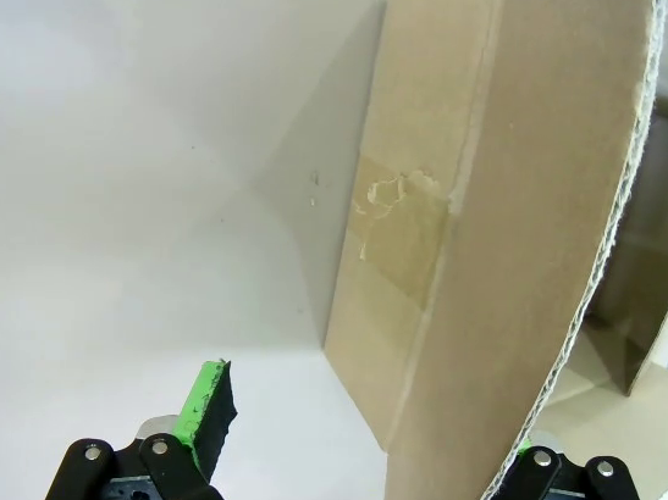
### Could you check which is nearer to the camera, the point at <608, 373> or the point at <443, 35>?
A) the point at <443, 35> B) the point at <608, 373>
A

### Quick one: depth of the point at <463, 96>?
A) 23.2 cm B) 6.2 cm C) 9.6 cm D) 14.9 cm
D

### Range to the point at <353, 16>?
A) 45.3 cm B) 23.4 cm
B

